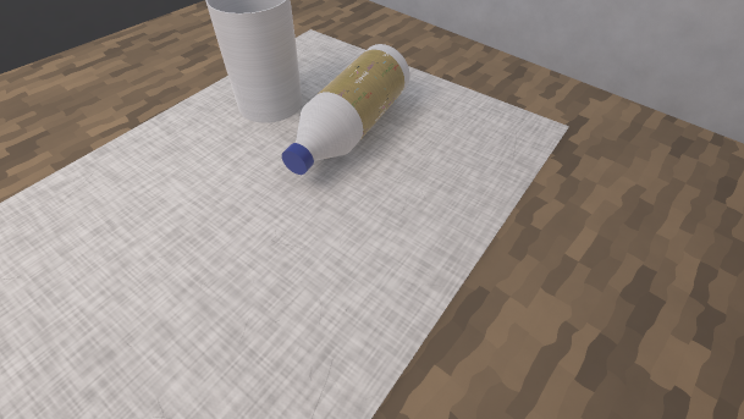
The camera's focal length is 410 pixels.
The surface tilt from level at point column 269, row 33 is 89°.
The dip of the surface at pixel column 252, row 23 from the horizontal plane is 90°.
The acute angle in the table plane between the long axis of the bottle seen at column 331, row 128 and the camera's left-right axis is 61°.
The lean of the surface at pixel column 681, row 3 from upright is 0°.
